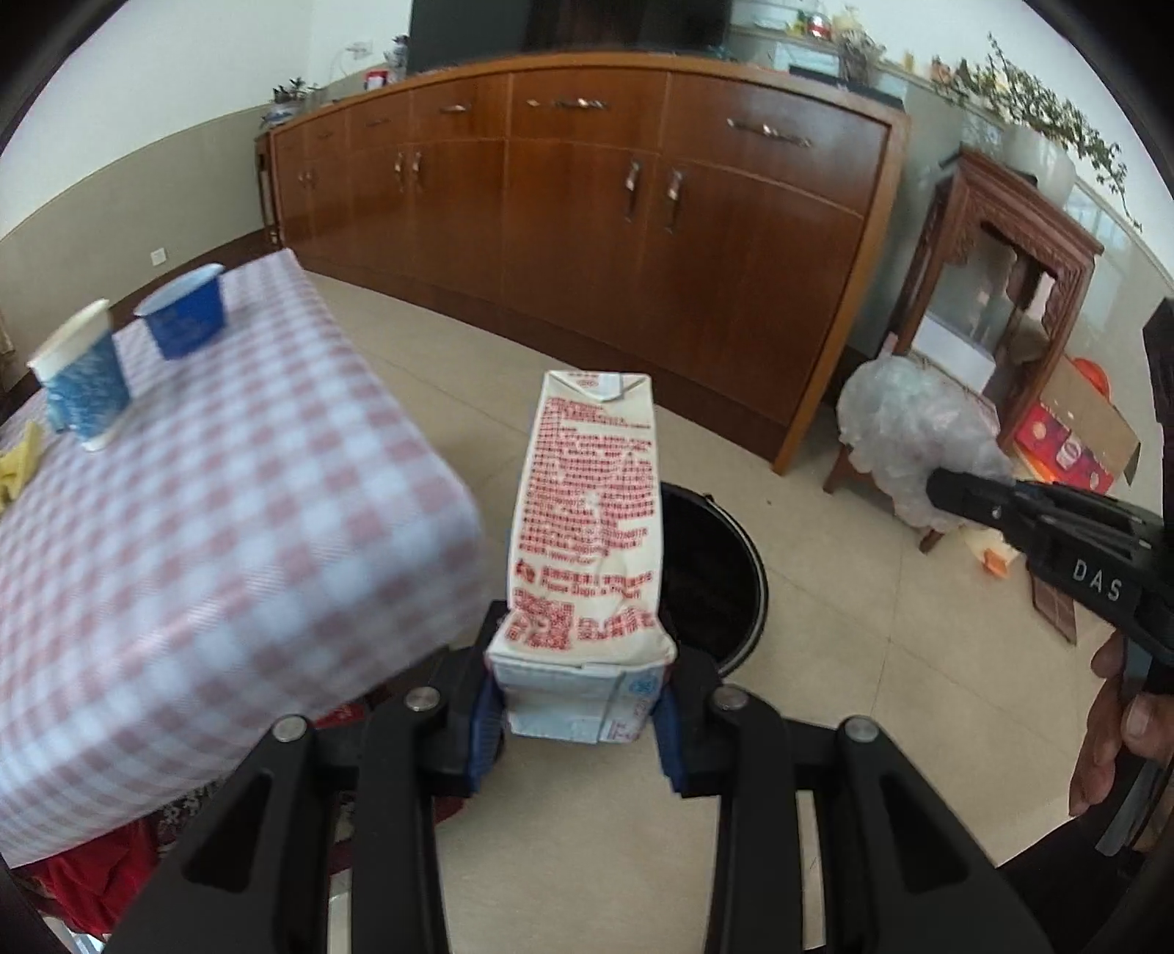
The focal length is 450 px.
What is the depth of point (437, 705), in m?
0.073
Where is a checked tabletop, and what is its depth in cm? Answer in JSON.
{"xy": [242, 514], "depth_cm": 14.7}
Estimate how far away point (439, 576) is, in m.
0.170
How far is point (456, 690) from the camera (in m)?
0.078
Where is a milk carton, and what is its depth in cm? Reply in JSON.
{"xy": [587, 514], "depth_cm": 10.6}
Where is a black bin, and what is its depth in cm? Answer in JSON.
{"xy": [715, 580], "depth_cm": 49.9}
